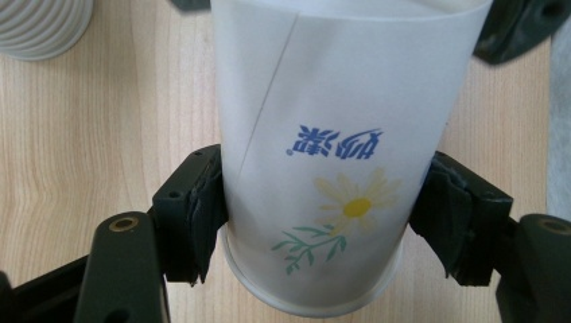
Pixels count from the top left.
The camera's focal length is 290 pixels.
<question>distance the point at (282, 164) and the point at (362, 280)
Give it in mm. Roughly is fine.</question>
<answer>About 39 mm.</answer>
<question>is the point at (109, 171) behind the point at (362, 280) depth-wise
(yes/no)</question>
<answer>Yes.</answer>
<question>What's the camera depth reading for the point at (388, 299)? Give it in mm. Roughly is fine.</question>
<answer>About 170 mm.</answer>
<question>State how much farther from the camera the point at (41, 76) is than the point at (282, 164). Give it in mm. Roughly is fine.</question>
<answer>About 121 mm.</answer>
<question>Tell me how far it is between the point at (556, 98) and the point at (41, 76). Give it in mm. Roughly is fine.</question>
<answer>About 322 mm.</answer>
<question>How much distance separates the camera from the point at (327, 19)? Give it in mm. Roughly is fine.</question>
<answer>About 38 mm.</answer>
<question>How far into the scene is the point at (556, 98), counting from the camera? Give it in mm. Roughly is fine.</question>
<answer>About 188 mm.</answer>
